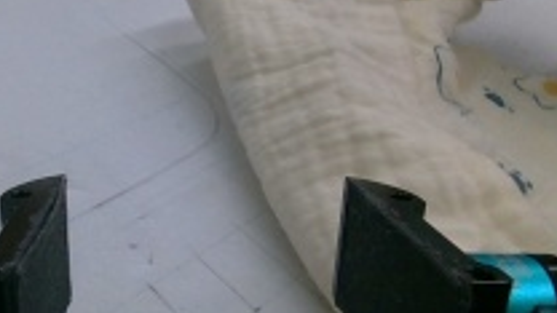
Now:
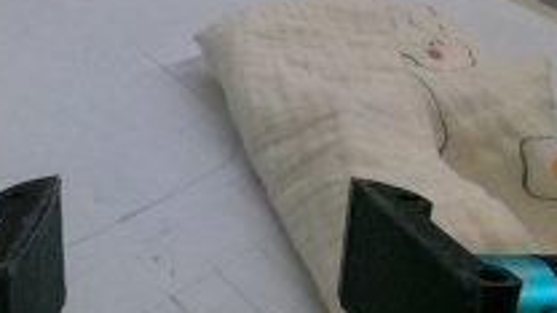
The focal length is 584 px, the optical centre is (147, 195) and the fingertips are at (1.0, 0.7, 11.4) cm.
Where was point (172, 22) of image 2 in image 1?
out of view
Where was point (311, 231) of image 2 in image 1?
[301, 210]
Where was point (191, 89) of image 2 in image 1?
[170, 67]
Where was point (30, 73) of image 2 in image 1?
[0, 56]
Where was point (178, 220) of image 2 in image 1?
[156, 205]
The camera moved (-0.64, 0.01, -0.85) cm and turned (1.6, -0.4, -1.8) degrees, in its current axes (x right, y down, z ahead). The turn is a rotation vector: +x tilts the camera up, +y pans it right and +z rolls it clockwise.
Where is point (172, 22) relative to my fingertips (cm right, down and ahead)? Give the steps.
Match in image 1: out of view, so can't triangulate
Depth: about 29.9 cm
Right of the camera = (x - centre x) * depth / focal length = (172 - 147) * 29.9 / 584 = 1.3 cm
Down from the camera = (y - centre y) * depth / focal length = (22 - 195) * 29.9 / 584 = -8.9 cm
Offset = (right, down, depth) - fingertips = (1.3, -8.9, 29.9) - (1.0, 0.7, 11.4) = (0.3, -9.6, 18.5) cm
Between the fingers? no
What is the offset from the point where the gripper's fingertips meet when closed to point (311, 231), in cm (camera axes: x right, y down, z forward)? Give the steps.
Match in image 1: (301, 210)
Lens distortion: small, but there's too little parallax to triangulate reliably
Depth: about 18.8 cm
Right of the camera = (x - centre x) * depth / focal length = (311 - 147) * 18.8 / 584 = 5.3 cm
Down from the camera = (y - centre y) * depth / focal length = (231 - 195) * 18.8 / 584 = 1.2 cm
Offset = (right, down, depth) - fingertips = (5.3, 1.2, 18.8) - (1.0, 0.7, 11.4) = (4.3, 0.5, 7.4) cm
Between the fingers? no
